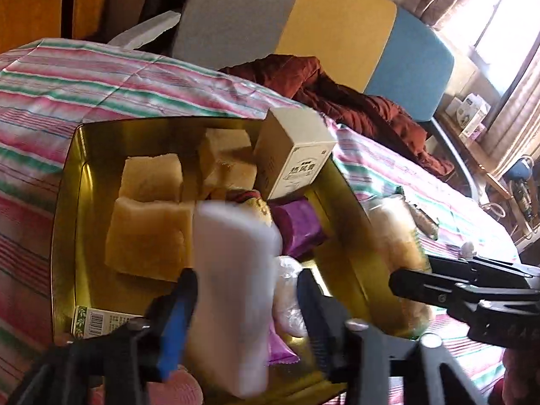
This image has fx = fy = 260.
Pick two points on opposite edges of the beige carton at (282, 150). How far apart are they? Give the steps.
Physical size ≈ 7.1 cm
Endpoints: (258, 137), (319, 171)
Apparent size = √((319 - 258)² + (171 - 137)²) = 70 px
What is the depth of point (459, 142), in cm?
90.7
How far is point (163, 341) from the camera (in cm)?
7.0
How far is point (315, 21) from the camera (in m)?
0.75
